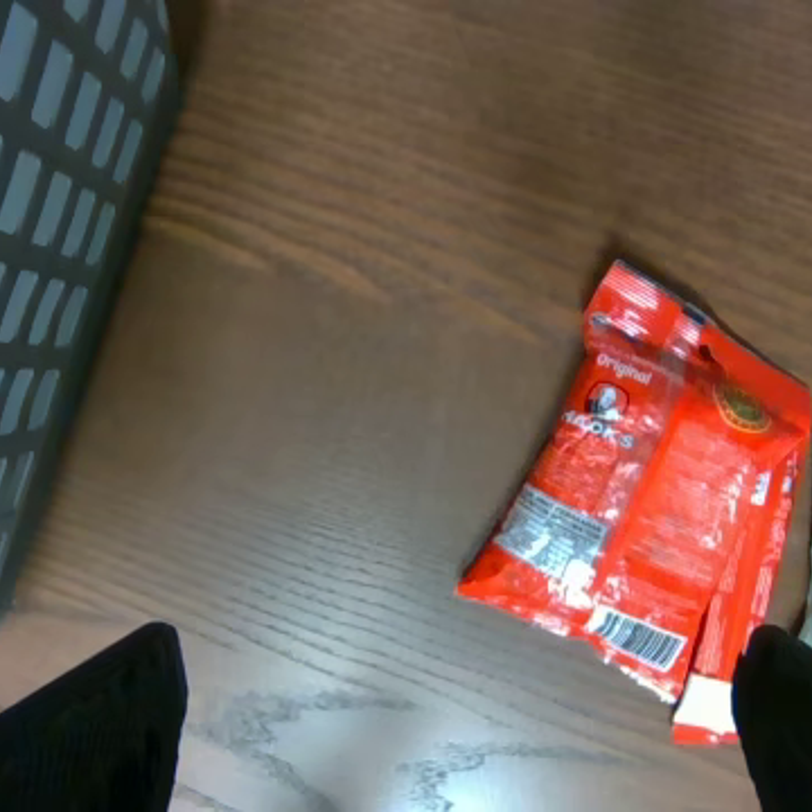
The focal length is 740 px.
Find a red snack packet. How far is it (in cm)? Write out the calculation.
Pixel: (621, 528)
Edges: (567, 635), (717, 329)
Apparent size = sqrt((717 - 567)^2 + (635 - 329)^2) = 341 px
True size ≈ 15.4 cm
Depth = focal length * true size / apparent size = 740 * 15.4 / 341 = 33.4 cm
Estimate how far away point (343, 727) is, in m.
0.349
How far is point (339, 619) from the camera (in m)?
0.349
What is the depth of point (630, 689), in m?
0.347
